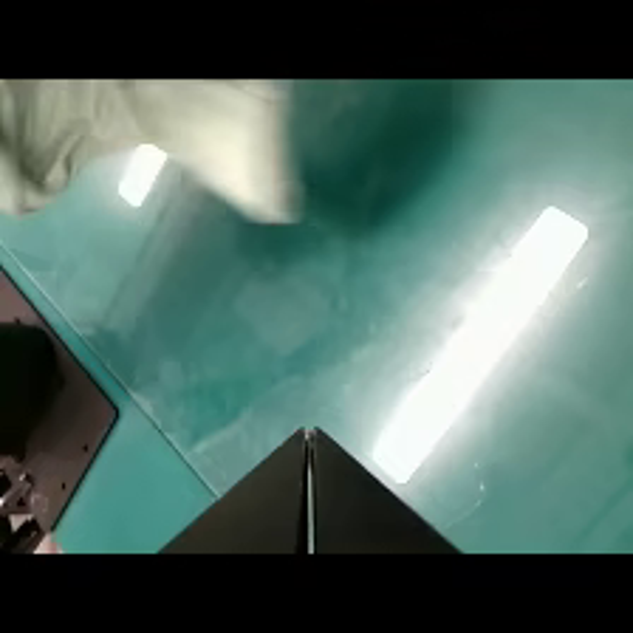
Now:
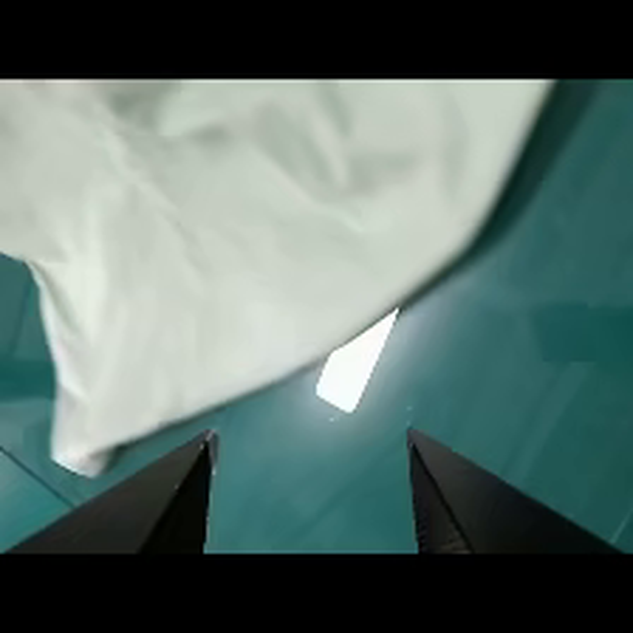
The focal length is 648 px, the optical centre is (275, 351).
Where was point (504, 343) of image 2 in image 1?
out of view
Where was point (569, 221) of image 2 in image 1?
out of view
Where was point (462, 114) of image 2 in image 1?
out of view
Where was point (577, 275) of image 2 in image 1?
out of view
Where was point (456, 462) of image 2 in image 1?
on the gripper
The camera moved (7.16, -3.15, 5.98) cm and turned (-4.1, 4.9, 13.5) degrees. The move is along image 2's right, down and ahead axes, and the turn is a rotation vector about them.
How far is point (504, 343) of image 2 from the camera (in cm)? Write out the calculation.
Same point in image 1: out of view, so can't triangulate
Estimated depth ≈ 34.9 cm
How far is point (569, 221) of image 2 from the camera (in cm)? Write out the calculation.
Same point in image 1: out of view, so can't triangulate
Estimated depth ≈ 32.5 cm
